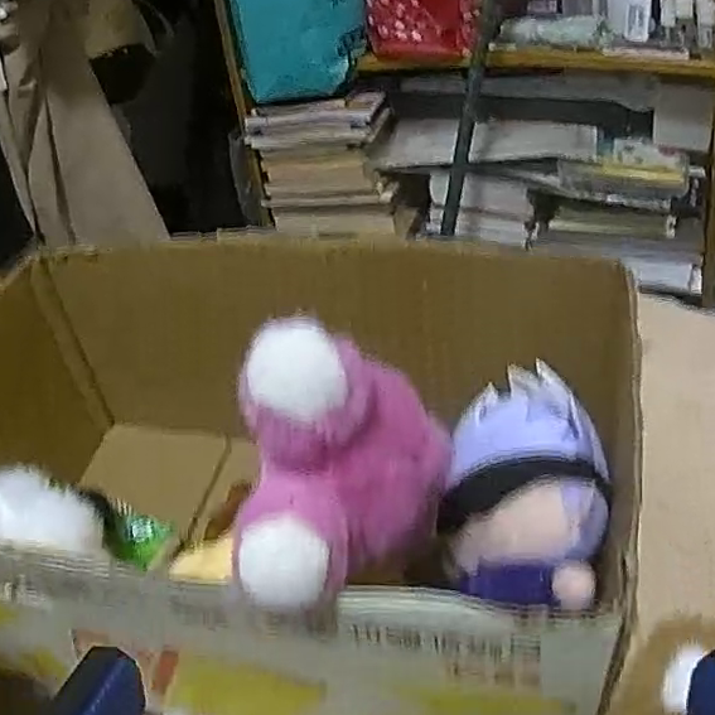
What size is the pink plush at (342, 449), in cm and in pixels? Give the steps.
Real size: about 5.4 cm
Edge pixels: (338, 591), (346, 339)
Size in the image = sqrt((346 - 338)^2 + (591 - 339)^2) = 252 px
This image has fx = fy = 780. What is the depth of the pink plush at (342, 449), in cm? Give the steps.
Distance from the camera = focal length * real size / size in the image = 780 * 5.4 / 252 = 16.7 cm
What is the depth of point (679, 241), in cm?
104.1
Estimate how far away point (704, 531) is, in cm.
31.3
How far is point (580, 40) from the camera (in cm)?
88.0
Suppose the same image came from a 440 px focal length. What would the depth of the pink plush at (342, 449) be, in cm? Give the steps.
Distance from the camera = focal length * real size / size in the image = 440 * 5.4 / 252 = 9.4 cm
